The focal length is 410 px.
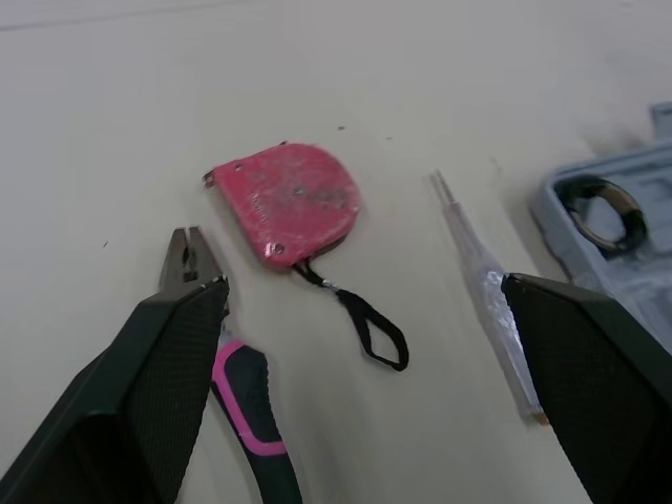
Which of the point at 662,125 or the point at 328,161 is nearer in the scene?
the point at 328,161

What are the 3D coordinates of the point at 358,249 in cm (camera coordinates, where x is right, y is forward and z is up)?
(1.1, 20.1, 0.1)

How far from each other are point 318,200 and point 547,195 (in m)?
0.12

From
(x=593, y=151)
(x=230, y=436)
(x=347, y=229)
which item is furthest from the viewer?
(x=593, y=151)

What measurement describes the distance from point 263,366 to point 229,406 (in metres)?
0.02

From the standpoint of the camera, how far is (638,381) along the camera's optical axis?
60mm

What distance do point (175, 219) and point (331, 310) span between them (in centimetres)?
8.5

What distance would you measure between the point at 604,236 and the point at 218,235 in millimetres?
190

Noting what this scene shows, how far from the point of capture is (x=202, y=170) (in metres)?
0.21

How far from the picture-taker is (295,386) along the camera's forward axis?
16.7cm

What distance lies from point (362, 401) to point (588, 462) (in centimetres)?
10.5

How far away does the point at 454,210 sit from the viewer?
215 millimetres

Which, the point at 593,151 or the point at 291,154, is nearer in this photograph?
the point at 291,154

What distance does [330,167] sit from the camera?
20.3cm

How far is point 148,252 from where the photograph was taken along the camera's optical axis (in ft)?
0.61

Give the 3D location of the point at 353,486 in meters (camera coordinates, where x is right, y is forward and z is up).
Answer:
(0.007, 0.153, -0.087)

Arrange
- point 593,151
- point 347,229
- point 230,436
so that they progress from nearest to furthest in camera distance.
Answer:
point 230,436
point 347,229
point 593,151

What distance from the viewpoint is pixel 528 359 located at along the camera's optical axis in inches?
3.70

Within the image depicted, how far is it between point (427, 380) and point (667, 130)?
8.49 inches

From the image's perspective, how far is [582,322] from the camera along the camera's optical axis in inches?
2.81

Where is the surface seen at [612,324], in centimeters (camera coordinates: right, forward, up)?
(4.7, 6.8, -1.2)

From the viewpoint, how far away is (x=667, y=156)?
8.59 inches

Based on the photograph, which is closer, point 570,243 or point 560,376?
point 560,376
